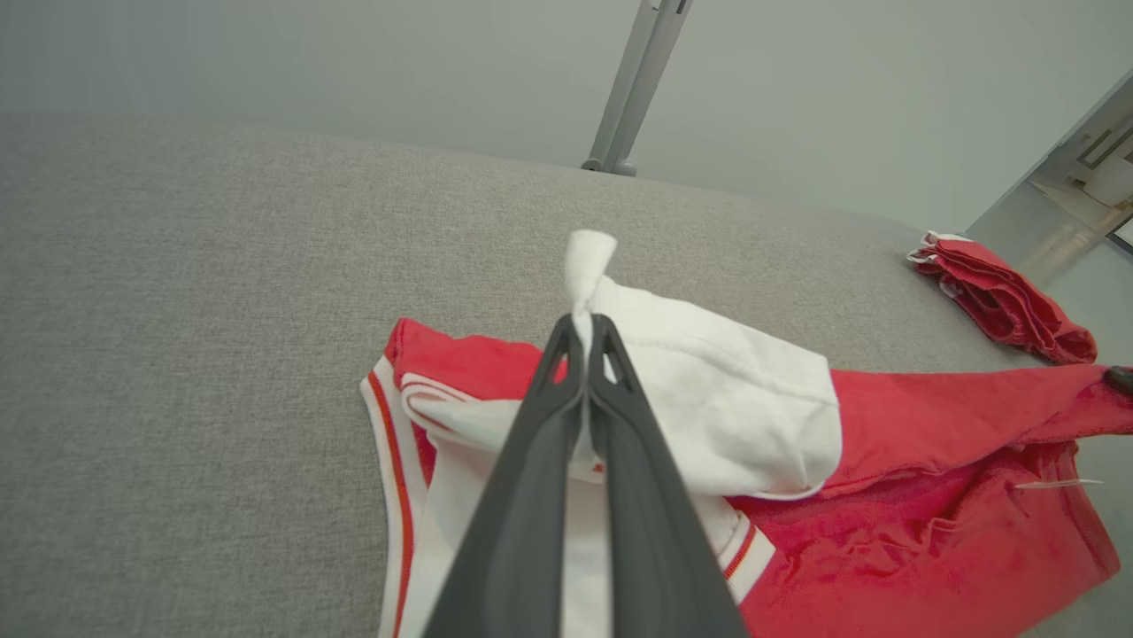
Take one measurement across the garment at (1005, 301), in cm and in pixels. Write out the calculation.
Real size ≈ 6.0 cm
Edge pixels: (983, 330), (1025, 277)
Apparent size = √((1025 - 983)² + (330 - 277)²) = 68 px
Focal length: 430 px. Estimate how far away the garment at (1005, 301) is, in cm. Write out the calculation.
Distance = focal length · real size / apparent size = 430 · 6.0 / 68 = 37.9 cm
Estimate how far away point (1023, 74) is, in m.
0.764
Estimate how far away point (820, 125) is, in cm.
77.0
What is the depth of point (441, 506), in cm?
15.3
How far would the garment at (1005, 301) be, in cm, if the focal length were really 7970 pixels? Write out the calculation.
Distance = focal length · real size / apparent size = 7970 · 6.0 / 68 = 703.2 cm
